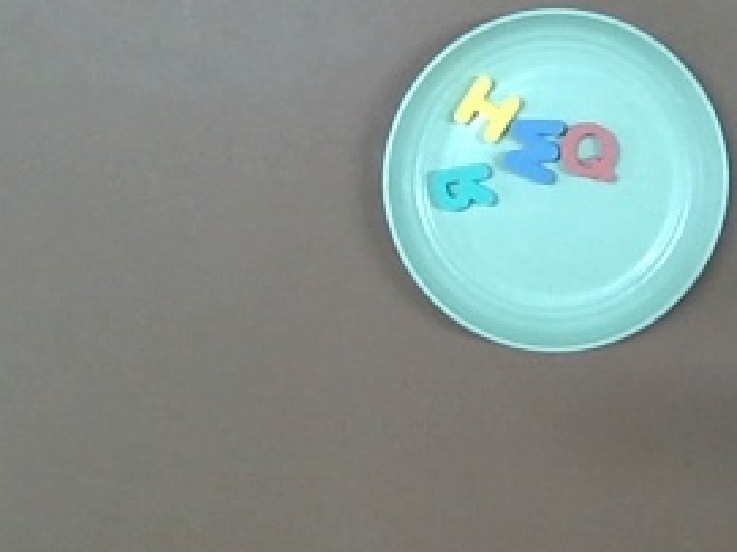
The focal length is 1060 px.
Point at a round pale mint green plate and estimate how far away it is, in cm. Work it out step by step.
Position in the image: (567, 265)
Opposite edges: (384, 179), (727, 179)
Apparent span = 727 - 384 = 343 px
True span ~ 20.0 cm
Depth = focal length * true span / apparent span = 1060 * 20.0 / 343 = 61.8 cm
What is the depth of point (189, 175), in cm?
64.4
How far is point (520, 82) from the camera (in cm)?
62.6
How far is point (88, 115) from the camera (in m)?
0.641
